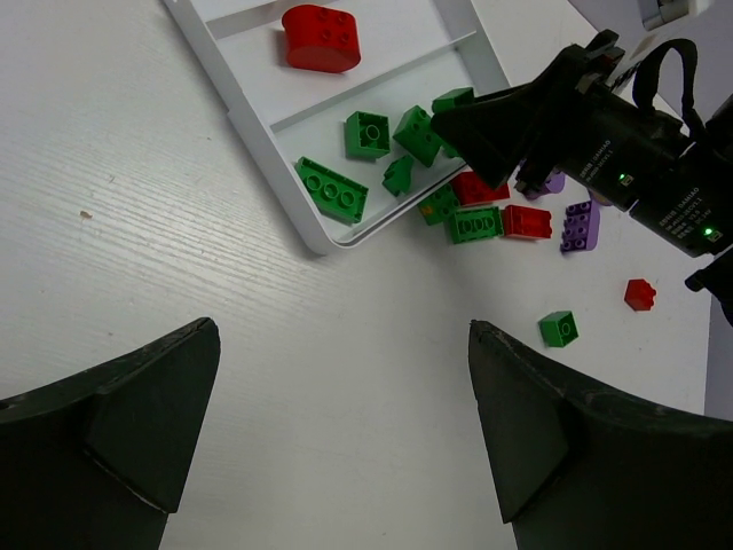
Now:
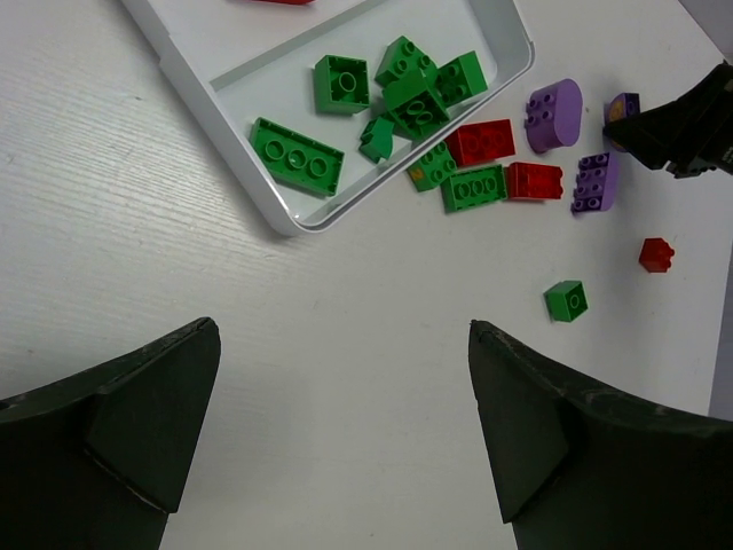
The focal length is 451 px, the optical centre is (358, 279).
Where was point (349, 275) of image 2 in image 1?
[369, 292]
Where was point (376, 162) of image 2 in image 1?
[396, 195]
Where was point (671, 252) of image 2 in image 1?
[653, 292]
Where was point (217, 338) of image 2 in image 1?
on the gripper
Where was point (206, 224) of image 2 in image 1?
[255, 240]
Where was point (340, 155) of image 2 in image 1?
[365, 190]
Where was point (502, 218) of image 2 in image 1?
[499, 252]
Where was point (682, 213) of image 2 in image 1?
[661, 259]
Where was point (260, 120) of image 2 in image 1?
[303, 159]
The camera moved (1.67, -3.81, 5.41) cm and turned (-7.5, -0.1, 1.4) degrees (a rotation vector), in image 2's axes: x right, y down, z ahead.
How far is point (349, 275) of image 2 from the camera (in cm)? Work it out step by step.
In image 1: (369, 292)
Lens distortion: small
Corrected for the turn = (369, 292) rotated by (7.5, 0.1, -1.4) degrees = (369, 233)
Parallax in y = 233 − 275 = -42 px
Pixels from centre = 233 − 279 = -46 px
Depth = (focal length × move down − pixels from centre × move ahead) / parallax = (451 × (-3.81) − (-46) × 5.41) / (-42) = (-1718.31 − (-248.86)) / (-42) = -1469.45 / (-42) = 35.0 cm
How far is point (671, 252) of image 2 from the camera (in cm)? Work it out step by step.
In image 1: (653, 292)
Lens distortion: small
Corrected for the turn = (653, 292) rotated by (7.5, 0.1, -1.4) degrees = (655, 225)
Parallax in y = 225 − 252 = -27 px
Pixels from centre = 225 − 279 = -54 px
Depth = (focal length × move down − pixels from centre × move ahead) / parallax = (451 × (-3.81) − (-54) × 5.41) / (-27) = (-1718.31 − (-292.14)) / (-27) = -1426.17 / (-27) = 52.8 cm
